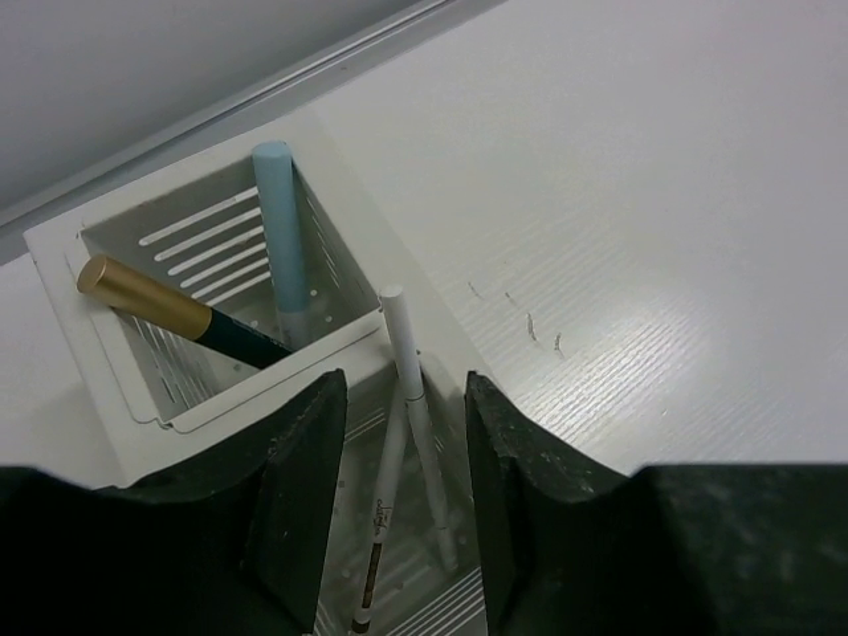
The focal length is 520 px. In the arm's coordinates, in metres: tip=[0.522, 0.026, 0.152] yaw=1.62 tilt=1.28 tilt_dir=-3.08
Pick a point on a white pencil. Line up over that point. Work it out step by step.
White pencil: at (395, 310)
Spot straight below the gripper: (407, 392)
Gap right in the image ≈ -0.001 m
Gap up in the image ≈ 0.016 m
Image right, in the arm's axes = (cos(yaw), sin(yaw)) = (cos(1.62), sin(1.62)) = (-0.049, 0.999)
Image up, in the arm's axes = (-sin(yaw), cos(yaw)) = (-0.999, -0.049)
Move = gap right × image right + gap up × image up = -0.001 × (-0.049, 0.999) + 0.016 × (-0.999, -0.049) = (-0.016, -0.002) m
Goal = tip + move = (0.522, 0.026) + (-0.016, -0.002) = (0.506, 0.024) m
Distance to move = √((-0.016)² + (-0.002)²) = 0.016 m
Already lined up (within 0.02 m)? 0.016 < 0.02, so yes
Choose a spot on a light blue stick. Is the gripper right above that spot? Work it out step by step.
Light blue stick: at (272, 155)
Spot straight below the gripper: (407, 392)
Gap right in the image ≈ -0.046 m
Gap up in the image ≈ 0.079 m
Image right, in the arm's axes = (cos(yaw), sin(yaw)) = (cos(1.62), sin(1.62)) = (-0.049, 0.999)
Image up, in the arm's axes = (-sin(yaw), cos(yaw)) = (-0.999, -0.049)
Move = gap right × image right + gap up × image up = -0.046 × (-0.049, 0.999) + 0.079 × (-0.999, -0.049) = (-0.077, -0.050) m
Goal = tip + move = (0.522, 0.026) + (-0.077, -0.050) = (0.445, -0.024) m
Distance to move = √((-0.077)² + (-0.050)²) = 0.092 m
Lined up (within 0.02 m)? 0.092 ≥ 0.02, so no
